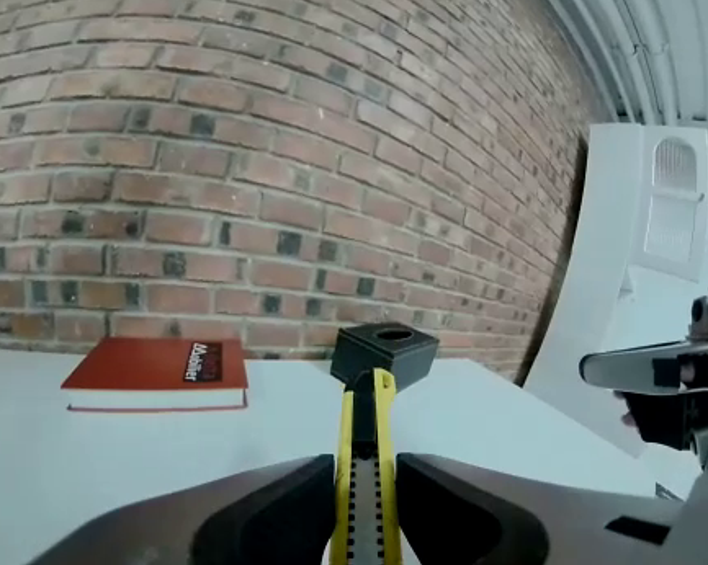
The spot at pixel (360, 115) — depth? Report lengths in millimeters. Roughly is fine.
454 millimetres
Camera distance of the spot at pixel (179, 275)? Report lengths in millimeters. Roughly is fine.
364 millimetres
How far is the spot at pixel (288, 276) from where the picture was taken? Report lengths in millimeters. Roughly is fine.
452 millimetres
What's the distance to the utility knife seen at (367, 476) from the camera position? Report lengths in millimeters. Roughly is fine.
85 millimetres
